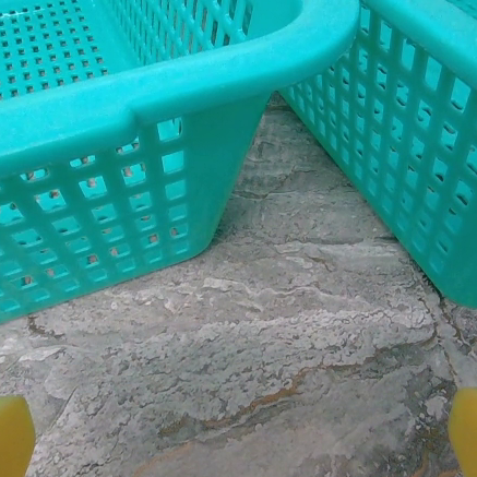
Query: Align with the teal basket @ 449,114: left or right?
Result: Right, that's it.
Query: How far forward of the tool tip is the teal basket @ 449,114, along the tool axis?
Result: Around 4.5 centimetres to go.
